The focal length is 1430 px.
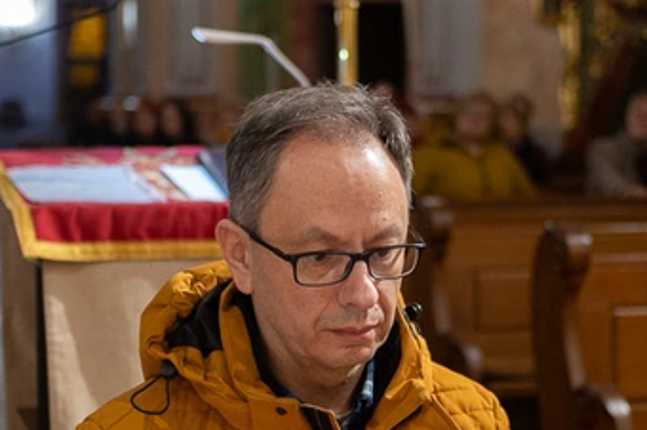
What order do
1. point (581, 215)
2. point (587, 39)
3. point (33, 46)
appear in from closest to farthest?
point (581, 215) → point (587, 39) → point (33, 46)

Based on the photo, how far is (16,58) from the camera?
21.8m

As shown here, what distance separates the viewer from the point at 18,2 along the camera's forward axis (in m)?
21.0

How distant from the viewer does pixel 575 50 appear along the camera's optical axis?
10.3 meters

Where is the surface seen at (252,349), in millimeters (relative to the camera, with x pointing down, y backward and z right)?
(178, -1890, -95)

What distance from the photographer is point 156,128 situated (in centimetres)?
1277

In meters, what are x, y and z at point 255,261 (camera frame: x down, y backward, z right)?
(0.06, -1.95, -0.09)

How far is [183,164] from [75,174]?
0.27 m

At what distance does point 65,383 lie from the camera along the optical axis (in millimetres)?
2726

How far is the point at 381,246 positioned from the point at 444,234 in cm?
293

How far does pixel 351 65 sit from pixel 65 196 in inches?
28.2

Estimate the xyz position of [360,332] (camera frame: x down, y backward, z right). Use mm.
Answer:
(155, -1883, 49)

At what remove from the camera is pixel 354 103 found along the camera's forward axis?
6.47ft

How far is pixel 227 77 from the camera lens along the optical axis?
1512cm

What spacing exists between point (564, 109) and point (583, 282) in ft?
21.4

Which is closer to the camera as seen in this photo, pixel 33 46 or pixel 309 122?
pixel 309 122

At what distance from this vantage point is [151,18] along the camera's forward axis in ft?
50.0

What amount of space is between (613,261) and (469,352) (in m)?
0.55

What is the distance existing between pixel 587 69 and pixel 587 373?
5.96m

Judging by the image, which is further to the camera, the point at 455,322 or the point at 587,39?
the point at 587,39

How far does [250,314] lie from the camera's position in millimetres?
1971

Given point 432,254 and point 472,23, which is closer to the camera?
point 432,254

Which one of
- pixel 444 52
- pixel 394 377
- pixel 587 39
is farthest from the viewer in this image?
pixel 444 52
